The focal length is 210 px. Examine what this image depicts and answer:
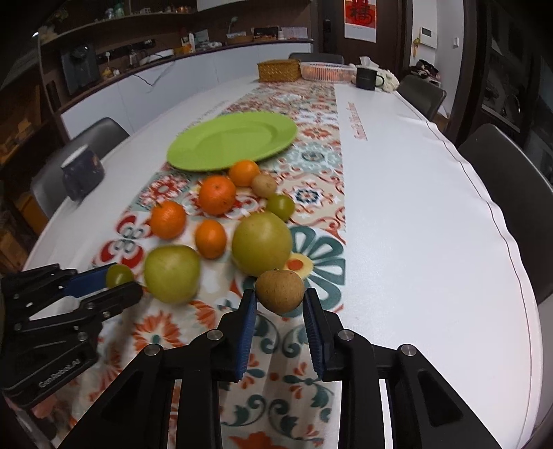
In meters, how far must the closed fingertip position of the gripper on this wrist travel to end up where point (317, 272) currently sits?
0.054

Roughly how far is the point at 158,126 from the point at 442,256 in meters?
0.685

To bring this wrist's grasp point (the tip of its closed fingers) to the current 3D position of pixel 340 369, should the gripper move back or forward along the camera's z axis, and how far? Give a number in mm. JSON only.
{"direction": "back", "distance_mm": 69}

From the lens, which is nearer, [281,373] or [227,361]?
[227,361]

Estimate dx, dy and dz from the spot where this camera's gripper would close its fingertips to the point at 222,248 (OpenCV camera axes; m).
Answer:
(-0.050, -0.027, 0.047)

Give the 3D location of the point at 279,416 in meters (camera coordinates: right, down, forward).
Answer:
(0.000, 0.118, 0.104)

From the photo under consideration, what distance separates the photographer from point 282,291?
0.112 metres

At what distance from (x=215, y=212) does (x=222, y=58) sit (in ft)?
6.828

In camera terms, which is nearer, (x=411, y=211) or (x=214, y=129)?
(x=411, y=211)

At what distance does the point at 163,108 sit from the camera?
106.1 cm

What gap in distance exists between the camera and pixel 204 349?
6.4 centimetres

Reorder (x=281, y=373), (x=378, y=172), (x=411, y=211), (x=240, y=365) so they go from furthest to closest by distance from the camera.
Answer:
1. (x=378, y=172)
2. (x=411, y=211)
3. (x=281, y=373)
4. (x=240, y=365)

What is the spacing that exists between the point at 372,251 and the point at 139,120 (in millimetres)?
1361

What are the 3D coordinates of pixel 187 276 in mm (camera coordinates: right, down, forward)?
(-65, 27, 139)

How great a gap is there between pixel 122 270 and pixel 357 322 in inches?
7.18

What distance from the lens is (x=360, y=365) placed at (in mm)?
55

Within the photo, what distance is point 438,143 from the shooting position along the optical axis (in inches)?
13.61

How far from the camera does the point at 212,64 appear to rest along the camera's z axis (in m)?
1.374

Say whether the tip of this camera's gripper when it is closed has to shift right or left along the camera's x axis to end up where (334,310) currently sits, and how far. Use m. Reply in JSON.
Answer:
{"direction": "right", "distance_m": 0.041}

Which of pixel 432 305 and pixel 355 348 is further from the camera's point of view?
pixel 432 305

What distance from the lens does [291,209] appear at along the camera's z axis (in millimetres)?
198

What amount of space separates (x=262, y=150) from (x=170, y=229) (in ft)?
0.545

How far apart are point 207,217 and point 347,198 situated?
0.513 feet

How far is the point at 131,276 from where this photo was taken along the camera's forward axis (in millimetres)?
133

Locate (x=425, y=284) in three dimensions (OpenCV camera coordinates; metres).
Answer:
(0.133, 0.042, 0.158)

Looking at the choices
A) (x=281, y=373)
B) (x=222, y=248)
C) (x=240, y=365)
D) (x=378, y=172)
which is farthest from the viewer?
(x=378, y=172)

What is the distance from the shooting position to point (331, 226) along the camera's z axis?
0.671 feet
